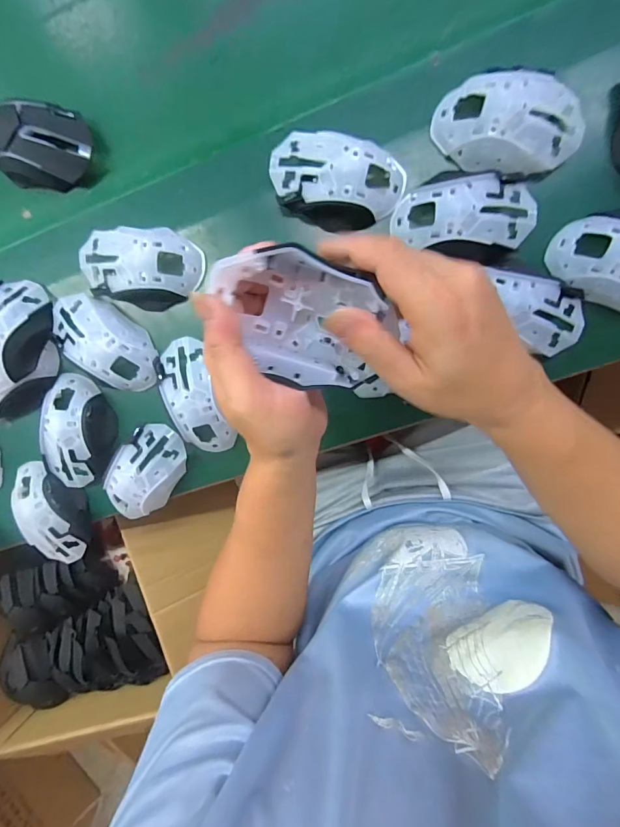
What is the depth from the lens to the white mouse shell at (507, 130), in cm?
32.9
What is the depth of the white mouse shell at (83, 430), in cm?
40.9
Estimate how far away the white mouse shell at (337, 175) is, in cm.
34.8
